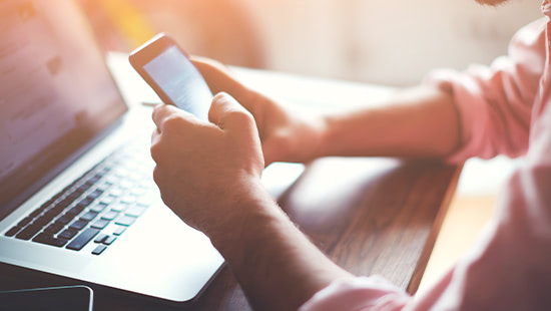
For this image, determine the depth of the keyboard key near (49, 240).
approx. 57.7 centimetres
For this image, determine the depth of the smartphone near (172, 75).
approx. 61.3 centimetres
For this image, determine the depth of pixel (357, 236).
approx. 61.0 centimetres
For this image, determine the depth of pixel (20, 64).
approx. 64.1 centimetres
For this image, determine the depth of pixel (107, 229).
approx. 58.6 centimetres
For this image, determine the depth of pixel (173, 152).
approx. 54.7 centimetres
how far is the smartphone near (172, 75) from pixel (173, 152) in real life
approx. 9.6 centimetres
